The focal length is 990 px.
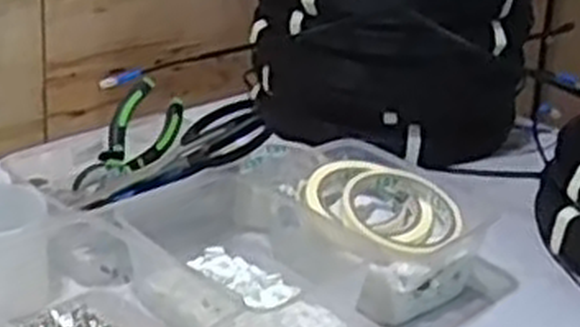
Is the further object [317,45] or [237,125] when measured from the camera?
[317,45]

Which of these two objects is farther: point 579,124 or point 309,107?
point 309,107

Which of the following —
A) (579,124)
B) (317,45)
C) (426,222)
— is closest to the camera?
(426,222)

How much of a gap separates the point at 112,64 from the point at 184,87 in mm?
113

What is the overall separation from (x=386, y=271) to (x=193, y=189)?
0.591 feet

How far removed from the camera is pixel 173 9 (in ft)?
3.870

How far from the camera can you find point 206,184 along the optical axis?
2.566 ft

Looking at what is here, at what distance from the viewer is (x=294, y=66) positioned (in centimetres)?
96.9

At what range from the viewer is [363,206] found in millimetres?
793

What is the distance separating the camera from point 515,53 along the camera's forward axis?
0.942 metres

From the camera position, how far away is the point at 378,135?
953 millimetres

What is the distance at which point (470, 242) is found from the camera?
0.744 m

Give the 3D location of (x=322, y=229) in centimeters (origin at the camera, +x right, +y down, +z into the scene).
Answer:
(2.4, 4.8, 73.2)

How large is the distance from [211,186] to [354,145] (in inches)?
5.40

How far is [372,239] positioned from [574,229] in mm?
186

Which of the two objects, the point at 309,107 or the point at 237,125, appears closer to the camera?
the point at 237,125

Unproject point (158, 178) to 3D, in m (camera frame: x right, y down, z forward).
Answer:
(-0.105, 0.012, 0.801)

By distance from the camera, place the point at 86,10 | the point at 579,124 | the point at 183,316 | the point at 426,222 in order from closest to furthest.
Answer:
1. the point at 183,316
2. the point at 426,222
3. the point at 579,124
4. the point at 86,10

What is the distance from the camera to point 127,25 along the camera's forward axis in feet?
3.765

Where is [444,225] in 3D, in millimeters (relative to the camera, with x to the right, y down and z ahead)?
(117, 47, 756)

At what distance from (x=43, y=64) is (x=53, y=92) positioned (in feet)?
0.120

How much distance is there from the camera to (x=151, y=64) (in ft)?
3.905

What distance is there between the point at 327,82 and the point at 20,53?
0.348 m
